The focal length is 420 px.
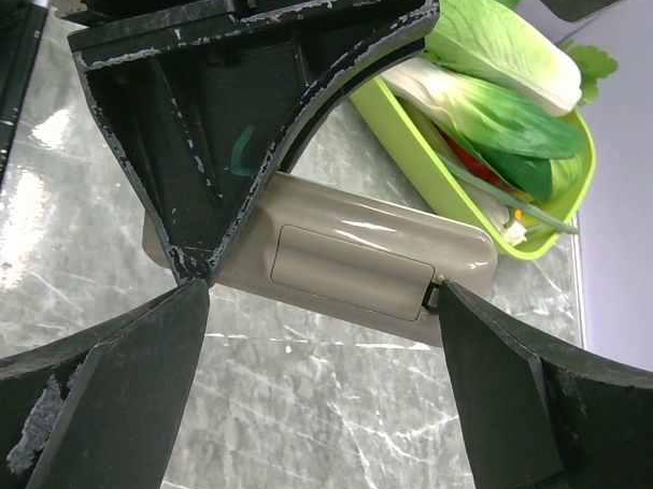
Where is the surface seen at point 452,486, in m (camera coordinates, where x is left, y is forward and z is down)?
(-0.141, 0.470, 0.271)

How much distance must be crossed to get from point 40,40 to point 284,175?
35.7cm

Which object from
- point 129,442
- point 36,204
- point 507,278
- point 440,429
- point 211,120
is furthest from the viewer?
point 507,278

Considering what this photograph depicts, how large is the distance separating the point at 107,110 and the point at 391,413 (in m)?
0.418

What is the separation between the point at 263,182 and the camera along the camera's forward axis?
0.439ft

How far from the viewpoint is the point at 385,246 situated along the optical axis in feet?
0.481

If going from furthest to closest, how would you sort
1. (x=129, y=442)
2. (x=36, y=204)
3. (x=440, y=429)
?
(x=440, y=429) → (x=36, y=204) → (x=129, y=442)

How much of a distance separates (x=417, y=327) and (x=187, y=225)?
0.089 metres

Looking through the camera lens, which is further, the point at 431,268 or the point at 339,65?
the point at 431,268

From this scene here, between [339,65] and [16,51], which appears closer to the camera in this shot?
[339,65]

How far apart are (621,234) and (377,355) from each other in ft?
1.411

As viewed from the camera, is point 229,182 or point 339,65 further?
point 229,182

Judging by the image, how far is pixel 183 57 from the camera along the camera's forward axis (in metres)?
0.120

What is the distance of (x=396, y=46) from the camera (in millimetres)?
115

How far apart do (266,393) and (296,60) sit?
344mm

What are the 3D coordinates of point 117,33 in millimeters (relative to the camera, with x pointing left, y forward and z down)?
(56, 113, -57)

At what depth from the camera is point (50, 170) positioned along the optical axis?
1.169 ft

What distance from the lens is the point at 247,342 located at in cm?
40.1

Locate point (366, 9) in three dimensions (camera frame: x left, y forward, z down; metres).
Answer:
(-0.010, 0.107, -0.060)

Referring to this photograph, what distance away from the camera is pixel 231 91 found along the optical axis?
0.128 metres

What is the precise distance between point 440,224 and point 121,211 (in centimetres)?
31.6

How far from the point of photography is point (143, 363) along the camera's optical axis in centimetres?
10.4

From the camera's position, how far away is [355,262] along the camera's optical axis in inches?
5.84
